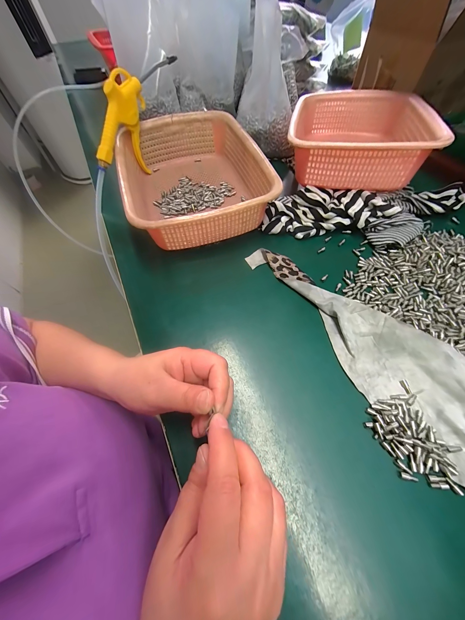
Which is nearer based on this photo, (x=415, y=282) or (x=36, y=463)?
(x=36, y=463)

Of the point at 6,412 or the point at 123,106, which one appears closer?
the point at 6,412

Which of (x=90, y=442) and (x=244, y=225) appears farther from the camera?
(x=244, y=225)

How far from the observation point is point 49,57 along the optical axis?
159.9 cm

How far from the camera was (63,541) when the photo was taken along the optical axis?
0.465 ft

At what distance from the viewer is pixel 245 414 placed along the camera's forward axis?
9.01 inches

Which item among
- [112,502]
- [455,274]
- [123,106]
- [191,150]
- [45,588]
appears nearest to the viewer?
[45,588]

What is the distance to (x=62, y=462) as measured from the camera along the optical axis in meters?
0.169

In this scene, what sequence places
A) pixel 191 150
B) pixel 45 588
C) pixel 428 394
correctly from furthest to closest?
pixel 191 150
pixel 428 394
pixel 45 588

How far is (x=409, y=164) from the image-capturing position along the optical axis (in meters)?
0.313

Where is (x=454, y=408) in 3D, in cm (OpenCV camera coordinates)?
(22.0, 9.8, 22.0)

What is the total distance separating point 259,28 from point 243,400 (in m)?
0.542

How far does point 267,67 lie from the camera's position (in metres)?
0.367

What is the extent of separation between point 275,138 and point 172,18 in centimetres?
33.4

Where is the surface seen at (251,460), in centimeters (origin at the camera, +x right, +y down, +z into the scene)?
(1.3, 10.2, 15.1)

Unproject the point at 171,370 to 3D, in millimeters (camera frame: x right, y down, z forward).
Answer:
(-54, 53, 195)

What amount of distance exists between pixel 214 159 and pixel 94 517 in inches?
22.00

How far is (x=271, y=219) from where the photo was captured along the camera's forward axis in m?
0.358

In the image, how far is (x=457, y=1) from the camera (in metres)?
0.382

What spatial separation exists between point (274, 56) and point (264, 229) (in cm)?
27.7

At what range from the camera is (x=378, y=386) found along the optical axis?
0.238 m

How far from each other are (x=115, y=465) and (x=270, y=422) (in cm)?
14.5

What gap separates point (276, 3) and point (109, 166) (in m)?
0.333
